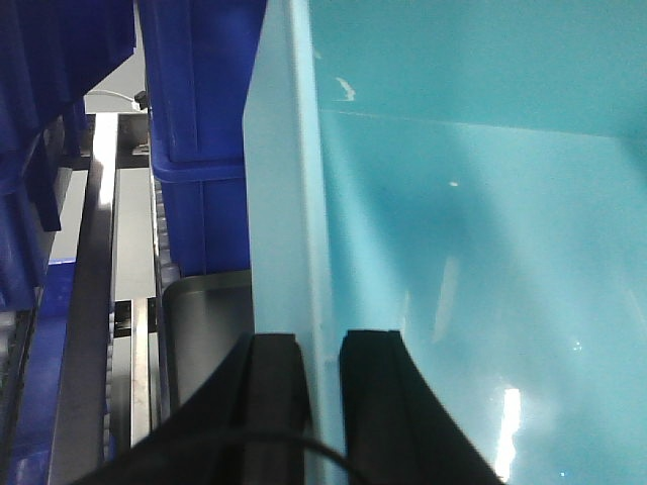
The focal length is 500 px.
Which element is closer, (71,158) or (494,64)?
(494,64)

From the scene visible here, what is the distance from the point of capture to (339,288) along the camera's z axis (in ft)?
0.741

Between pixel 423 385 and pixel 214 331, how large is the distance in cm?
47.2

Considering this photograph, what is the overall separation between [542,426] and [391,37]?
18.1 centimetres

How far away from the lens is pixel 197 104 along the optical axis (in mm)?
446

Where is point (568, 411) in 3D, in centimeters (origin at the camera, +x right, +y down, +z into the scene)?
(10.9, 8.1, 21.3)

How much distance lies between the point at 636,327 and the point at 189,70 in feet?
1.192

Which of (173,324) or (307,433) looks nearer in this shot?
(307,433)

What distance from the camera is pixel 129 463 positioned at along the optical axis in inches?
2.59

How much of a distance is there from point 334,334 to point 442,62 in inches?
6.45

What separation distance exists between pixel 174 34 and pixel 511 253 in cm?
31.3

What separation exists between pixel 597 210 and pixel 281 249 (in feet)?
0.589

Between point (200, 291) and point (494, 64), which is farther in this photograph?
point (200, 291)

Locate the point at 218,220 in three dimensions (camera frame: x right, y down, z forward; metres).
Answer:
(-0.099, 0.000, 0.537)

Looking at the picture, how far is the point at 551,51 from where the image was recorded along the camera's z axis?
229 millimetres

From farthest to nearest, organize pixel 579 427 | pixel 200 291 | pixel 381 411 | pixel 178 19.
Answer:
pixel 200 291 → pixel 178 19 → pixel 579 427 → pixel 381 411

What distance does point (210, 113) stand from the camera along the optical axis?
455mm

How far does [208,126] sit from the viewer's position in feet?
1.523

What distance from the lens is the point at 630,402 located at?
8.66 inches

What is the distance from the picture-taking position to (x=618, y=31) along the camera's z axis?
225mm

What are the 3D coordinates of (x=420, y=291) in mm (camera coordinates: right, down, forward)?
(48, 31, 220)

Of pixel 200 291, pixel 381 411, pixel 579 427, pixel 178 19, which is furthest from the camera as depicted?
pixel 200 291

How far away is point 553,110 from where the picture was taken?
0.832ft
